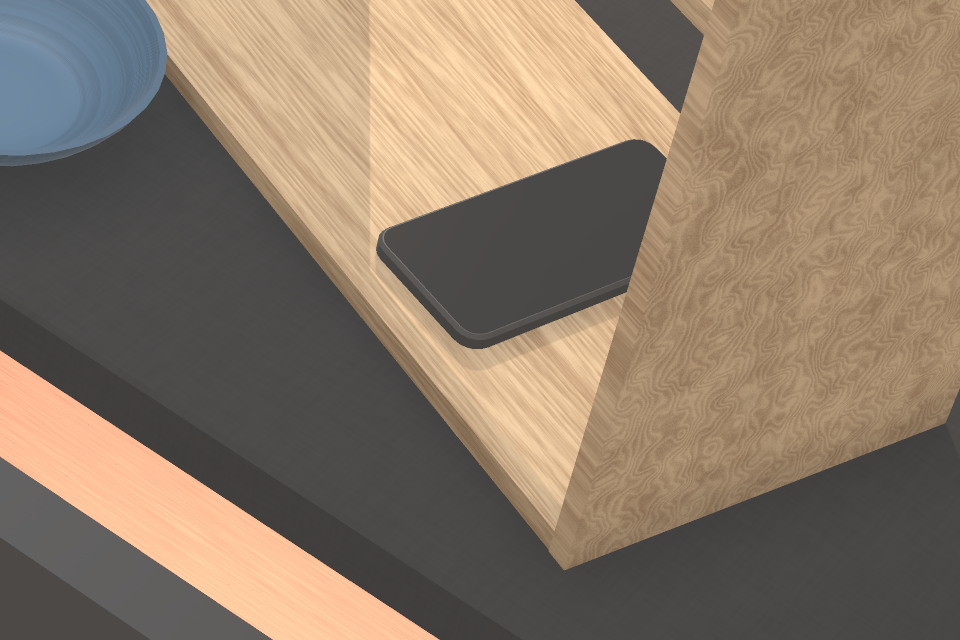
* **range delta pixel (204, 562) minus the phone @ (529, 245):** 3.6 feet.
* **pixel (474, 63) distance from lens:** 4.6 feet.
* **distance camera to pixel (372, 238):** 4.3 feet.
